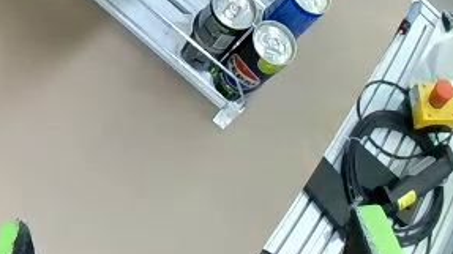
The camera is sixty centimetres above the table.
